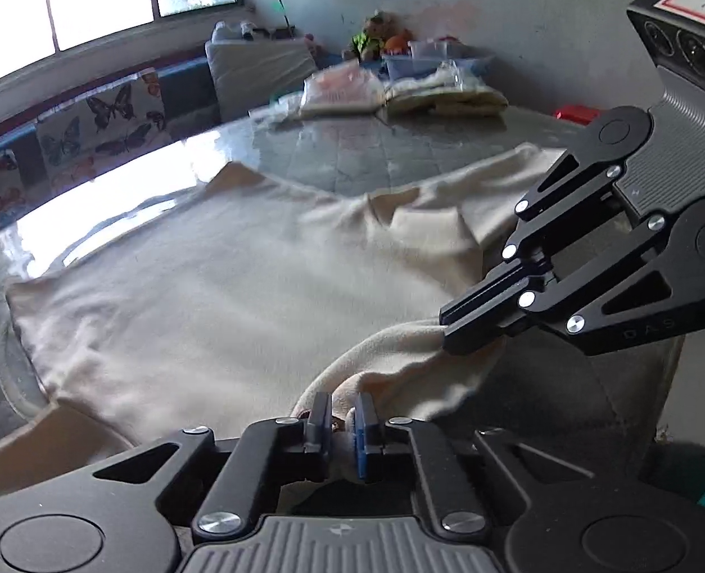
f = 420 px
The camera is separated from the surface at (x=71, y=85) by 1.839 m.
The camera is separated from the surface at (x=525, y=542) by 0.050 m.
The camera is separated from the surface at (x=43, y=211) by 0.478 m.
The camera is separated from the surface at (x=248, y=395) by 0.198 m.
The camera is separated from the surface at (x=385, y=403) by 0.172 m.
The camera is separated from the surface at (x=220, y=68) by 1.775 m.
